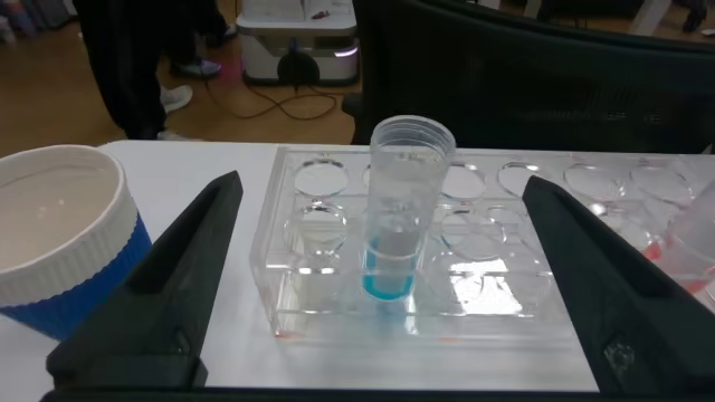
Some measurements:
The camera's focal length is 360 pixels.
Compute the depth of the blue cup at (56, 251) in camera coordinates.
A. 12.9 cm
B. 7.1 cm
A.

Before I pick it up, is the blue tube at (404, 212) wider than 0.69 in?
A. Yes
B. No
A.

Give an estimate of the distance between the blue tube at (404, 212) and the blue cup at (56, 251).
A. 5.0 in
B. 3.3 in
A.

